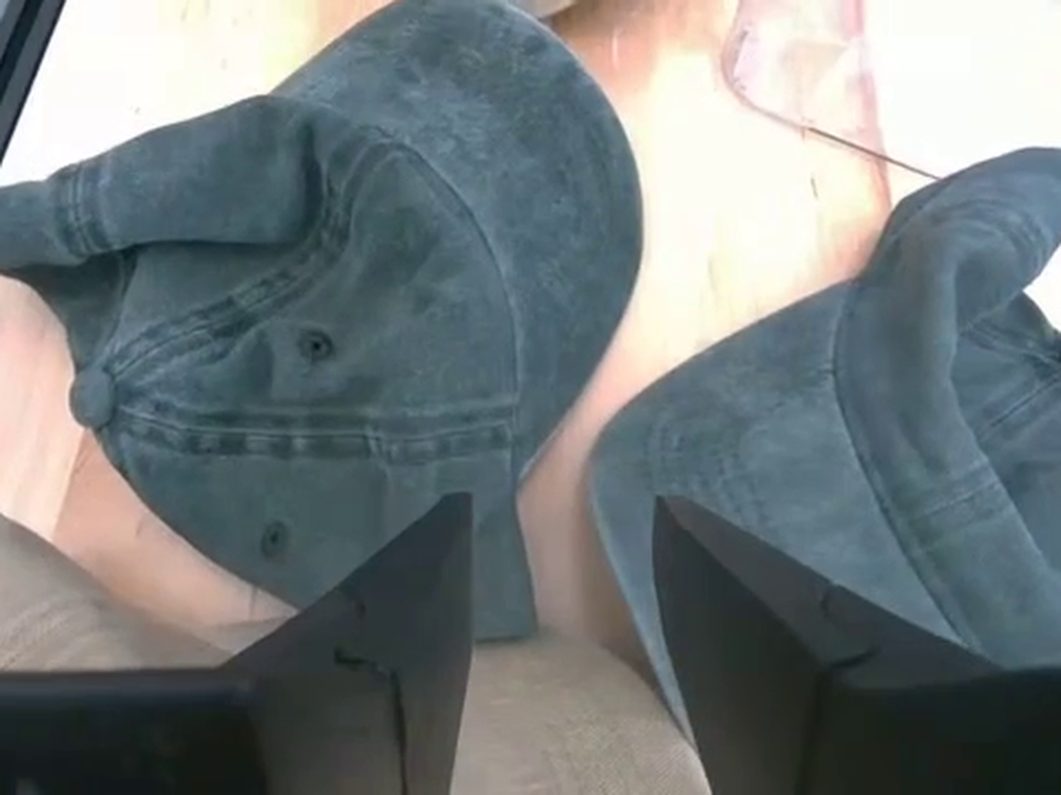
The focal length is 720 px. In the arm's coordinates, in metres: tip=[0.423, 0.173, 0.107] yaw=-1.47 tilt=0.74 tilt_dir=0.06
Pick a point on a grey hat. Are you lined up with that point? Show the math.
Grey hat: pixel (920, 440)
Going straight down, the gripper lands at: (531, 599)
Error right in the image ≈ 0.106 m
Error up in the image ≈ 0.040 m
Image right, in the arm's axes = (cos(yaw), sin(yaw)) = (cos(-1.47), sin(-1.47)) = (0.101, -0.995)
Image up, in the arm's axes = (-sin(yaw), cos(yaw)) = (0.995, 0.101)
Move = error right * image right + error up * image up = 0.106 * (0.101, -0.995) + 0.040 * (0.995, 0.101) = (0.051, -0.101) m
New position = tip + move = (0.423, 0.173) + (0.051, -0.101) = (0.474, 0.072) m
Distance to move = sqrt(0.051^2 + (-0.101)^2) = 0.113 m
Lined up (within 0.02 m)? 0.113 >= 0.02, so no
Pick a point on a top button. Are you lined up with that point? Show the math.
Top button: pixel (91, 396)
Going straight down, the gripper lands at: (531, 599)
Error right in the image ≈ -0.124 m
Error up in the image ≈ 0.051 m
Image right, in the arm's axes = (cos(yaw), sin(yaw)) = (cos(-1.47), sin(-1.47)) = (0.101, -0.995)
Image up, in the arm's axes = (-sin(yaw), cos(yaw)) = (0.995, 0.101)
Move = error right * image right + error up * image up = -0.124 * (0.101, -0.995) + 0.051 * (0.995, 0.101) = (0.038, 0.129) m
New position = tip + move = (0.423, 0.173) + (0.038, 0.129) = (0.461, 0.302) m
Distance to move = sqrt(0.038^2 + 0.129^2) = 0.134 m
Lined up (within 0.02 m)? 0.134 >= 0.02, so no
